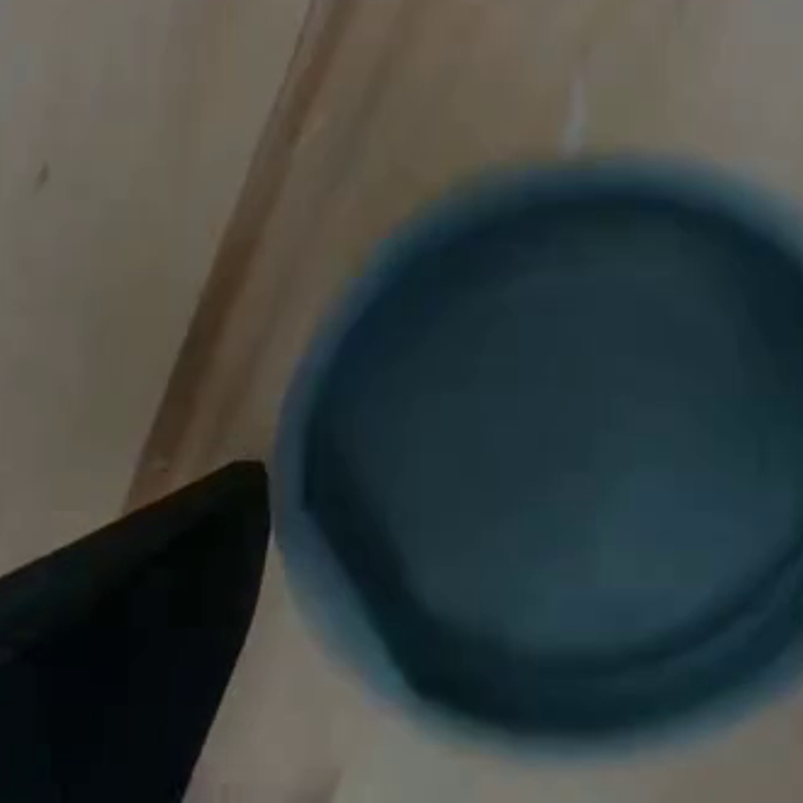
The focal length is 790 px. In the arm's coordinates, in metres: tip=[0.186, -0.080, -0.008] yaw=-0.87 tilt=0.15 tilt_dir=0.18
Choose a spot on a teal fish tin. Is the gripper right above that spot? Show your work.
Teal fish tin: pixel (597, 439)
Where the gripper would land: (557, 509)
Gap right in the image ≈ 0.002 m
Gap up in the image ≈ 0.016 m
Image right, in the arm's axes = (cos(yaw), sin(yaw)) = (cos(-0.87), sin(-0.87)) = (0.645, -0.764)
Image up, in the arm's axes = (-sin(yaw), cos(yaw)) = (0.764, 0.645)
Move = gap right · image right + gap up · image up = 0.002 · (0.645, -0.764) + 0.016 · (0.764, 0.645) = (0.014, 0.009) m
Target = tip + move = (0.186, -0.080) + (0.014, 0.009) = (0.200, -0.071) m
Distance to move = √(0.014² + 0.009²) = 0.017 m
Lined up (within 0.02 m)? 0.017 < 0.02, so yes
